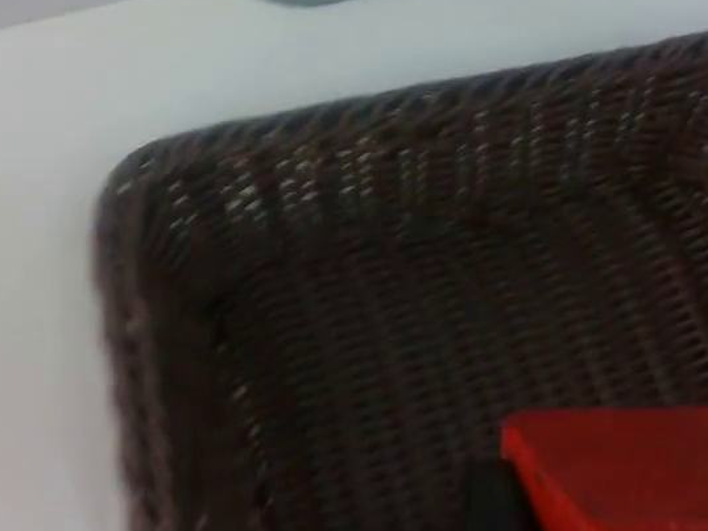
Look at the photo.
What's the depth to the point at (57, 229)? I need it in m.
around 0.344 m
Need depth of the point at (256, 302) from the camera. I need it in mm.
around 322 mm
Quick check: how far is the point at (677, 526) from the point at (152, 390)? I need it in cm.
around 19.9 cm
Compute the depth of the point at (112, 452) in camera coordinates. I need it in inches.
around 12.3 in
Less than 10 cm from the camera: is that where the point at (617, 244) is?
no
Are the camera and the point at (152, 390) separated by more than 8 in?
yes
